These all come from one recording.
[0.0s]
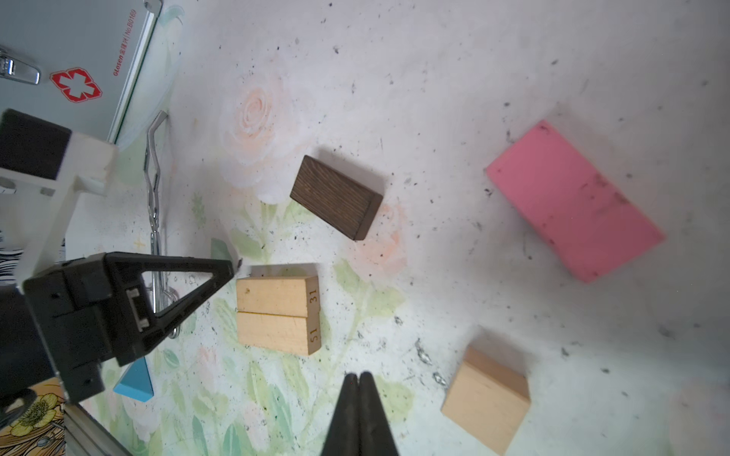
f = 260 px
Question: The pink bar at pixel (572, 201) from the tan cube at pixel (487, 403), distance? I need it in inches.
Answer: 3.5 in.

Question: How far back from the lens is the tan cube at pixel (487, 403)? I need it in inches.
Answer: 4.5 in.

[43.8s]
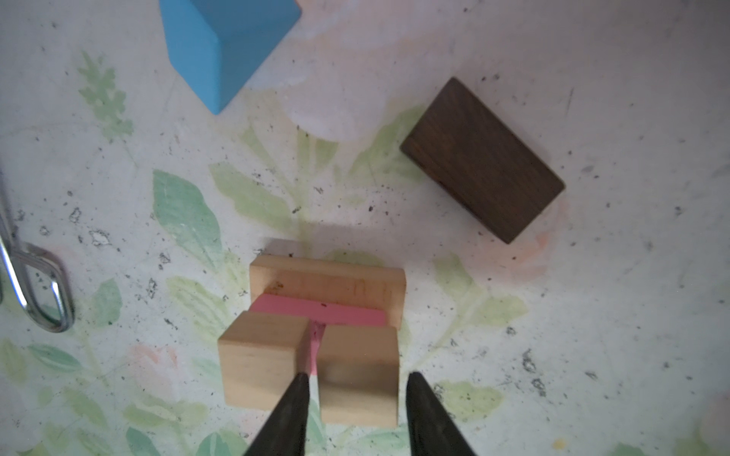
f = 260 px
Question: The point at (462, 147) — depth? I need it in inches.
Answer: 3.8 in.

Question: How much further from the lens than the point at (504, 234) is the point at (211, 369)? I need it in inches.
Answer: 2.2 in.

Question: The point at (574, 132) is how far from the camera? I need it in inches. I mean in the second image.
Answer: 4.2 in.

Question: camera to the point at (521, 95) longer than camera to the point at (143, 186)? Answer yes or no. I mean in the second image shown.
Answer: No.

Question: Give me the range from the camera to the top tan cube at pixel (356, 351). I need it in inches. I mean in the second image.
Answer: 3.7 in.

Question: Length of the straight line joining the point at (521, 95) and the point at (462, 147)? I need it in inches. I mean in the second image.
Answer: 1.4 in.

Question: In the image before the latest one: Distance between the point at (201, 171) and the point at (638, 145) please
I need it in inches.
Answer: 12.3 in.

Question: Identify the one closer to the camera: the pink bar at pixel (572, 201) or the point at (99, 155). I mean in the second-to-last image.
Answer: The pink bar at pixel (572, 201).

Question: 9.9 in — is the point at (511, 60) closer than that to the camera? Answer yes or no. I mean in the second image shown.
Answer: Yes.

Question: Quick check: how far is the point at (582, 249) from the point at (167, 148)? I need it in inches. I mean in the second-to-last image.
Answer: 14.6 in.

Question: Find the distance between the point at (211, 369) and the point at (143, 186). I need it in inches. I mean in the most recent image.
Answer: 4.2 in.

